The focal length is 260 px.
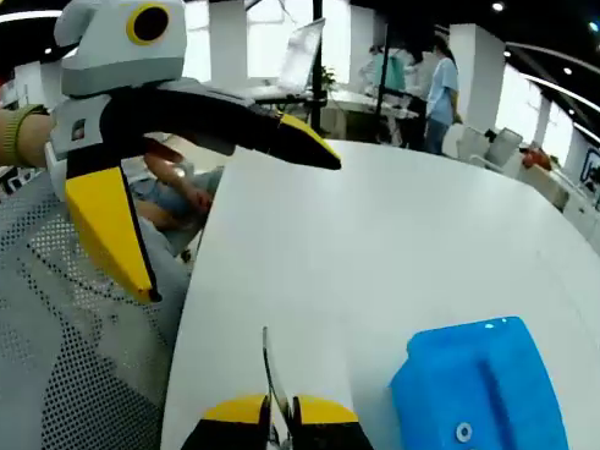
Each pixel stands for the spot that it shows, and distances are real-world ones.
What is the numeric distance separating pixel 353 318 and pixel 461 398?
0.381ft

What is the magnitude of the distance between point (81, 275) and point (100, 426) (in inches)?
3.99

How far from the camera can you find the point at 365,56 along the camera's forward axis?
3.49 meters

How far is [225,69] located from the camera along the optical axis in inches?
136.11

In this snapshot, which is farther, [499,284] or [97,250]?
[499,284]

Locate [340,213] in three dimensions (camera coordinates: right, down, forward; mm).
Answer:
(54, -16, 342)

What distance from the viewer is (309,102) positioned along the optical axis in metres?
0.67

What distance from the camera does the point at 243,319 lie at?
19.2cm

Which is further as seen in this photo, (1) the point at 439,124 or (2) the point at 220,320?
(1) the point at 439,124

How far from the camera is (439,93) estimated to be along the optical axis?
1689mm

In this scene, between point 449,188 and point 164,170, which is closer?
point 449,188

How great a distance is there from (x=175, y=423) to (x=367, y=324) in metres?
0.17

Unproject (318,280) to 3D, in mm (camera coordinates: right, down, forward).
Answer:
(17, 51, 236)

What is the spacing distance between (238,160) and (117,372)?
17.06 inches

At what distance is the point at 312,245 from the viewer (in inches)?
11.01

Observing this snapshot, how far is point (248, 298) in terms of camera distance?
0.693ft

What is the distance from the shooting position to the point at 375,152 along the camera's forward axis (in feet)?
2.00
